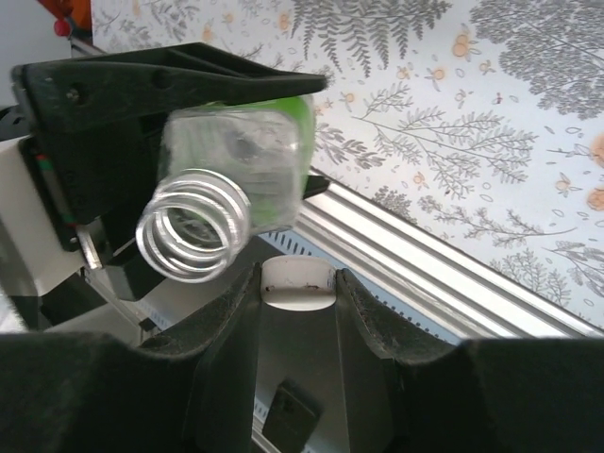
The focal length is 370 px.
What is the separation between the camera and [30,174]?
0.141m

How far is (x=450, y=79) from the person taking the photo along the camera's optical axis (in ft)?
1.042

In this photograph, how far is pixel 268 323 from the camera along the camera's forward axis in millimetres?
578

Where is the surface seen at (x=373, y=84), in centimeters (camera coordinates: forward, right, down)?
(35.7, 6.7, -13.6)

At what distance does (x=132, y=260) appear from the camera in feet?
0.515

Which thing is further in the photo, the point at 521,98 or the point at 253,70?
the point at 521,98

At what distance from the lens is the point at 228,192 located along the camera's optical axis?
128mm

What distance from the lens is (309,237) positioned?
1.546 ft

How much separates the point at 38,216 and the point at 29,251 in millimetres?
14

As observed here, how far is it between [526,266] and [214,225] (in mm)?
318

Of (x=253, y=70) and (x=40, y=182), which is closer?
(x=40, y=182)

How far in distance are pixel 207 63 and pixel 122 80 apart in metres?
0.054

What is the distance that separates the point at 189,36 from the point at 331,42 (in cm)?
20.9

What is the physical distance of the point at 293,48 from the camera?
15.41 inches

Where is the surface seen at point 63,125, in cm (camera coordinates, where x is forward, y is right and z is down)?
(12.7, -8.3, -3.4)

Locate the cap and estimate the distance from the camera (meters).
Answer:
(297,283), 0.135 meters

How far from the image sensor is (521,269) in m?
0.338

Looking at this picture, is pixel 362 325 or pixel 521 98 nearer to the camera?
pixel 362 325
